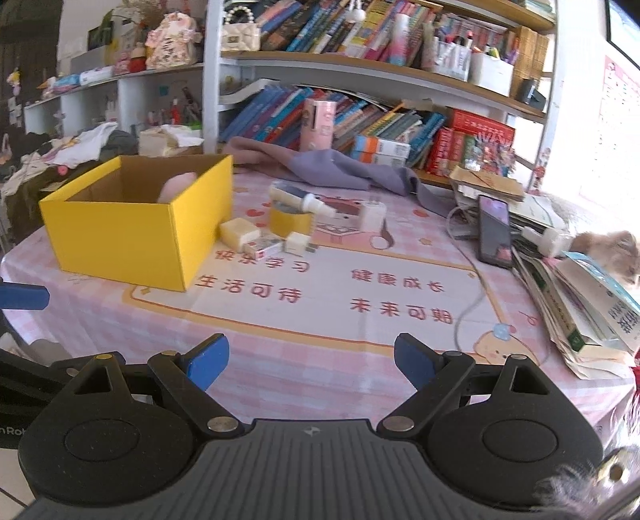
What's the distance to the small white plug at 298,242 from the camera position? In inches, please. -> approximately 16.9 inches
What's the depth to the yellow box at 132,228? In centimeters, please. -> approximately 29.6 centimeters
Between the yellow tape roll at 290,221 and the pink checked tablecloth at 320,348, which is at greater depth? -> the yellow tape roll
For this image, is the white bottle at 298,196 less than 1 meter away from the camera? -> yes
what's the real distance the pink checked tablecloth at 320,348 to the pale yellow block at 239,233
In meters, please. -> approximately 0.211 meters
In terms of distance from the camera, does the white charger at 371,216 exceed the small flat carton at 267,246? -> yes
